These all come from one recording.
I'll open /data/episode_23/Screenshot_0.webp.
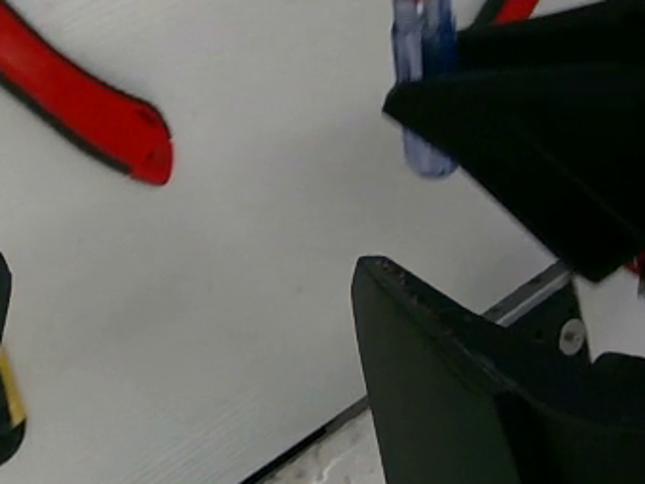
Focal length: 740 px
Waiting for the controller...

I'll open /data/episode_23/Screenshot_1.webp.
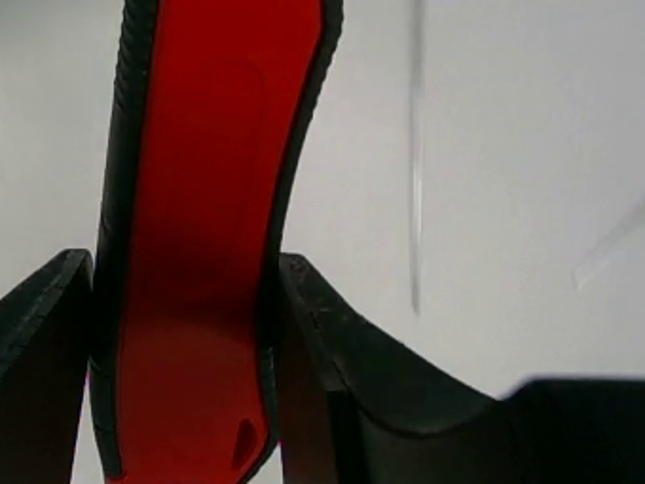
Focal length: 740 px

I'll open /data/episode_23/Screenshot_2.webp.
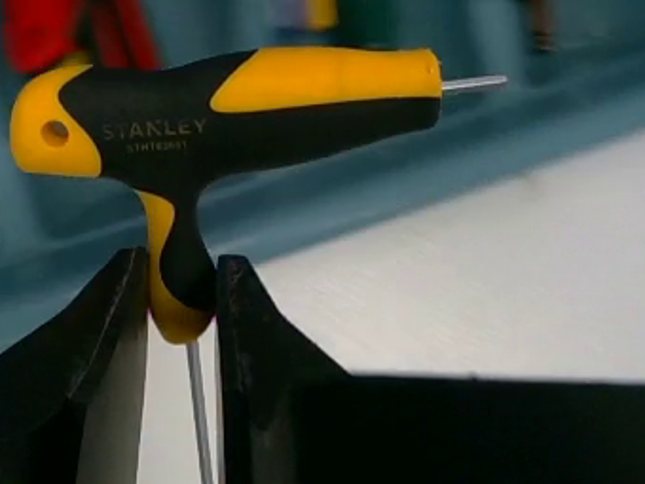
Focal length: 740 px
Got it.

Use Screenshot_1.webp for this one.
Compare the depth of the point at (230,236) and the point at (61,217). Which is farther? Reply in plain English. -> Looks like the point at (61,217).
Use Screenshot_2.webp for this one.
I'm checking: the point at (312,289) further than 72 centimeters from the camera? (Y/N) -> N
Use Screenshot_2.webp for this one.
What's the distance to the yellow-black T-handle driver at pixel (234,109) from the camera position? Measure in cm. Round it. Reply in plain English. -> 12 centimeters or so.
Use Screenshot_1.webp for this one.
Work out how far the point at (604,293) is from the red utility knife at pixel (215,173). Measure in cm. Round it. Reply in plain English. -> That's roughly 42 centimeters.
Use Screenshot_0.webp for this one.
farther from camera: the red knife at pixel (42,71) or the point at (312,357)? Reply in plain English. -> The point at (312,357), by depth.
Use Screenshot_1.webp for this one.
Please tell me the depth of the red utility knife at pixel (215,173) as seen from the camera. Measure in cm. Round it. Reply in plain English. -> Roughly 11 centimeters from the viewpoint.
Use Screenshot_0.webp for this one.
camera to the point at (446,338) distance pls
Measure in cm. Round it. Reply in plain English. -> About 10 centimeters.
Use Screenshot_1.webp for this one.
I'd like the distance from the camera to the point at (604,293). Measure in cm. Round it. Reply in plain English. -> Depth: 49 centimeters.
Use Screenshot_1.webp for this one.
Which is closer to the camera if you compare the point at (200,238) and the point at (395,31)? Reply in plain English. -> That would be the point at (200,238).
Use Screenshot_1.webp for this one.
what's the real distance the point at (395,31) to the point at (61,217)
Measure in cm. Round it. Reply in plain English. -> That's roughly 19 centimeters.
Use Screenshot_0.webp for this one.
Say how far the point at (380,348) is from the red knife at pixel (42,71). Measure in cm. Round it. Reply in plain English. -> I get 26 centimeters.
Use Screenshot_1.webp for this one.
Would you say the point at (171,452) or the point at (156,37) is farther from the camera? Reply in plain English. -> The point at (171,452), by depth.
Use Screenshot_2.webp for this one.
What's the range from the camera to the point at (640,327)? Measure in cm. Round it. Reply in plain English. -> The camera is 49 centimeters from the point at (640,327).
